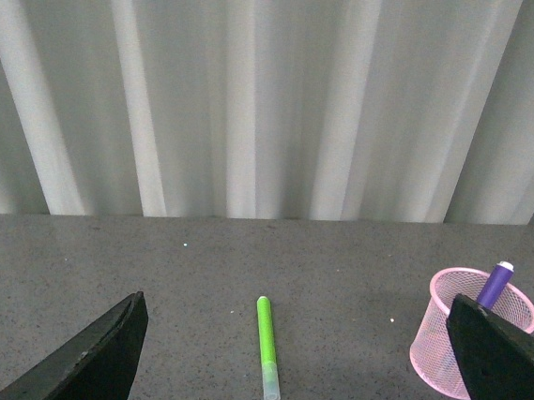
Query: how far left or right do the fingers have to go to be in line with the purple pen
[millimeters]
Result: right 224
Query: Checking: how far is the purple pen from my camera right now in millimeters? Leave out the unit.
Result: 355
